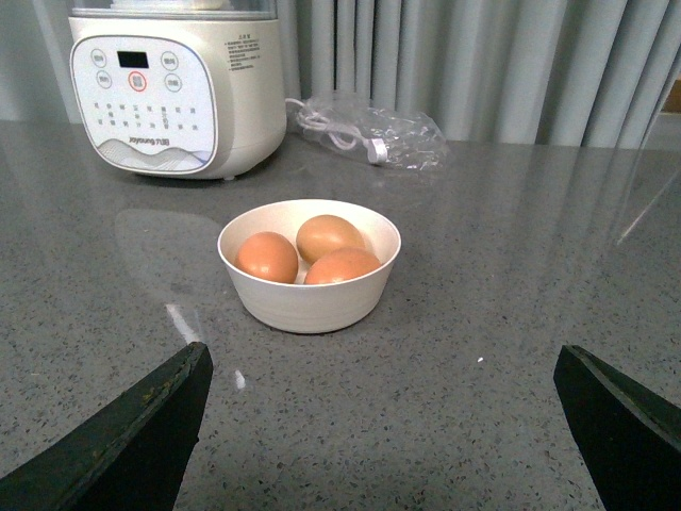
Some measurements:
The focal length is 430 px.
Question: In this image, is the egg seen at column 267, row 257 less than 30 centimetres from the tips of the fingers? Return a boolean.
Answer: true

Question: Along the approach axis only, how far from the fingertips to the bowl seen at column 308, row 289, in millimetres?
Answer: approximately 119 millimetres

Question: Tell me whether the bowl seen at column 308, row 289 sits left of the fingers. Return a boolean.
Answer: true

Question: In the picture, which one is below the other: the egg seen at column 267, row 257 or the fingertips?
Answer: the fingertips

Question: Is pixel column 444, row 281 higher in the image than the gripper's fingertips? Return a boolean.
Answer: true

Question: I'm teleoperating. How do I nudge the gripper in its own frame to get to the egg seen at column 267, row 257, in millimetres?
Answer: left by 56 millimetres, then down by 66 millimetres, then forward by 163 millimetres

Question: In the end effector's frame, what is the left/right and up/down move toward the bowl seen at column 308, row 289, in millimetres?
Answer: left by 27 millimetres, then down by 61 millimetres

